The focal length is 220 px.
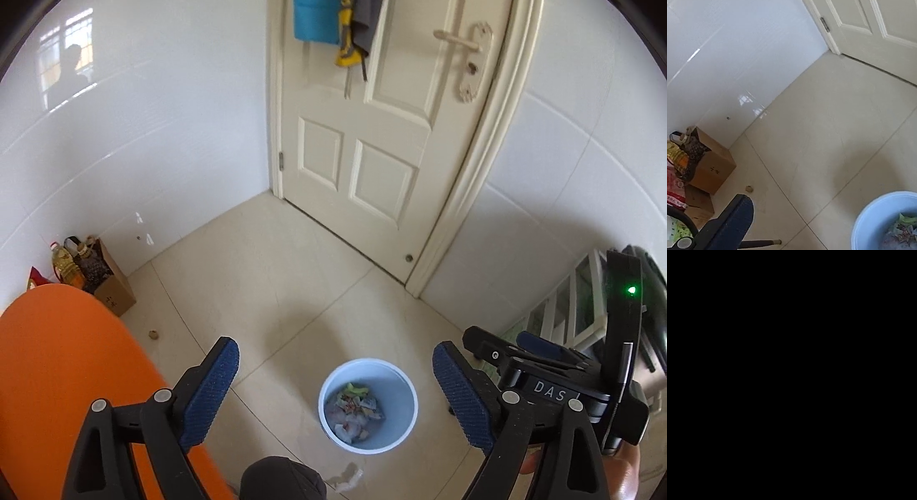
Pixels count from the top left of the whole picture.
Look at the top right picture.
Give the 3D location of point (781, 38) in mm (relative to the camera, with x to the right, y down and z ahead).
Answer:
(-79, -520, 1281)

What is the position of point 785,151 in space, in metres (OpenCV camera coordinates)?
(-0.034, 0.135, 1.153)

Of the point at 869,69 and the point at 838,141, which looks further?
the point at 869,69

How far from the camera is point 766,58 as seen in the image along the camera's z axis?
1297 millimetres

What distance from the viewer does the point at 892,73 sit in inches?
41.18

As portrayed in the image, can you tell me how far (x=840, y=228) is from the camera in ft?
2.557

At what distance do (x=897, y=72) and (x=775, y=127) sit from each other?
74.2 cm

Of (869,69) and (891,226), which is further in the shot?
(869,69)

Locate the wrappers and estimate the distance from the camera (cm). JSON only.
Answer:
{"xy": [906, 240], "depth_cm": 55.9}

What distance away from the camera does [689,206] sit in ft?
3.611

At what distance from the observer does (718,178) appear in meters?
1.256

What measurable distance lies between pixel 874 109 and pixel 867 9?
1.563ft

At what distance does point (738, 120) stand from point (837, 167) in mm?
748

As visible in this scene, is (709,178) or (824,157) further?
(709,178)

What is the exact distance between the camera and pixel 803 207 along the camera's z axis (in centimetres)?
91.8

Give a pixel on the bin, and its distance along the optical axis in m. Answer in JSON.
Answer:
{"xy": [865, 240], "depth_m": 0.543}

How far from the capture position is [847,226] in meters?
0.768

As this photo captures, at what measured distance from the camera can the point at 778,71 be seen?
1.382 m

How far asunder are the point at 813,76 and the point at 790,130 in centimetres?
39.8
